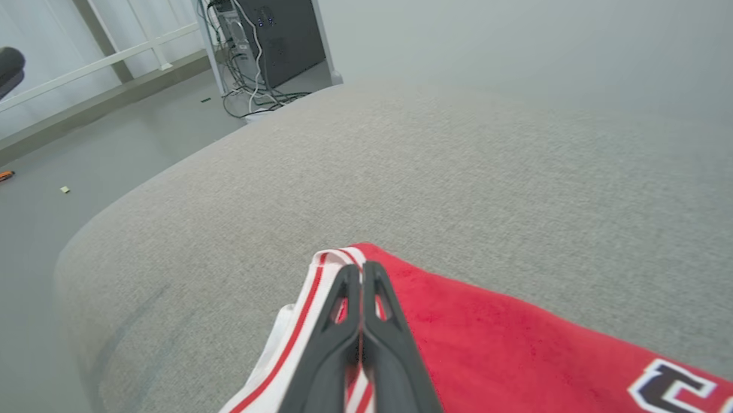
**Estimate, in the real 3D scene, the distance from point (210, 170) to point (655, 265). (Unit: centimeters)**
41.7 cm

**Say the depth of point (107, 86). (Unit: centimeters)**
182.9 cm

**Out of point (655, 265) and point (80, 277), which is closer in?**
point (655, 265)

